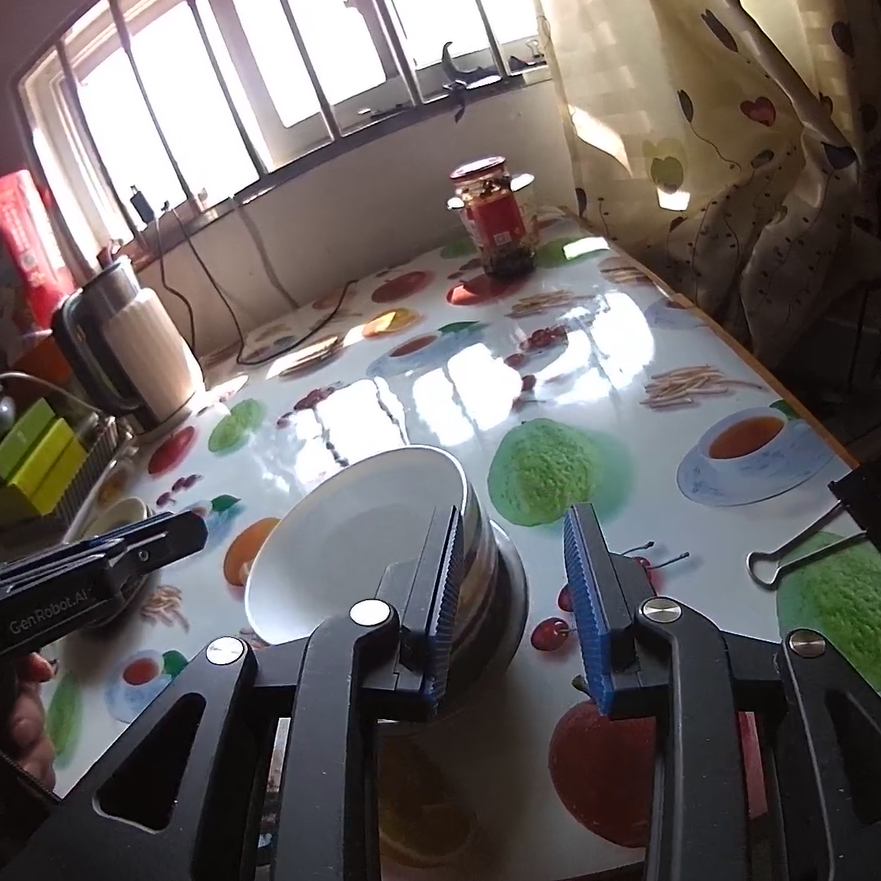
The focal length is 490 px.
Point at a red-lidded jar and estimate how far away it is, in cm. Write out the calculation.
Location: (493, 221)
Edges: (466, 228), (519, 211)
Size in the image = sqrt((519 - 466)^2 + (228 - 211)^2) = 56 px
Actual size: about 6.2 cm
Distance from the camera = focal length * actual size / size in the image = 490 * 6.2 / 56 = 54.2 cm
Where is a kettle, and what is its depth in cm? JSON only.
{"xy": [116, 335], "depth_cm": 46.7}
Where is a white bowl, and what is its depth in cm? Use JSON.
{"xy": [326, 555], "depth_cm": 19.5}
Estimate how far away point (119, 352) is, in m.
0.475
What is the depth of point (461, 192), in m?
0.497
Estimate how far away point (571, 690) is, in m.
0.185
